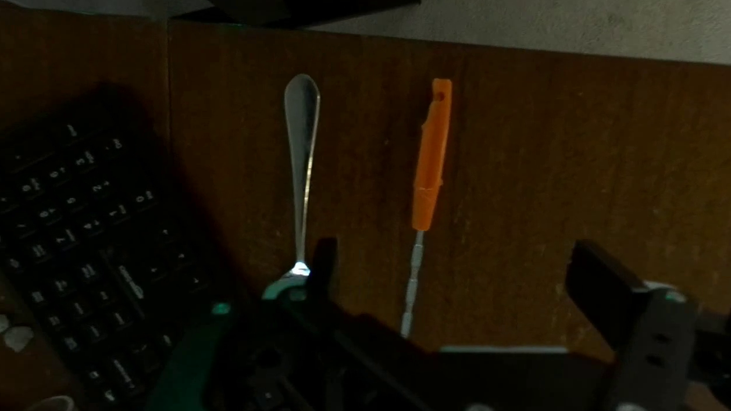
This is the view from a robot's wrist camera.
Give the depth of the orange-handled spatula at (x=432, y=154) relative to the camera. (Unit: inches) It's 11 in away.
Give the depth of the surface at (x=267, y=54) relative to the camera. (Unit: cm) 29 cm.
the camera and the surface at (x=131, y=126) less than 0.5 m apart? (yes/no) yes
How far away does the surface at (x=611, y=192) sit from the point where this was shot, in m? Looks like 0.31 m.
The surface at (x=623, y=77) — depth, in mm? Estimated at 293 mm.
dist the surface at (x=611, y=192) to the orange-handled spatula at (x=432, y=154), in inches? ~5 in
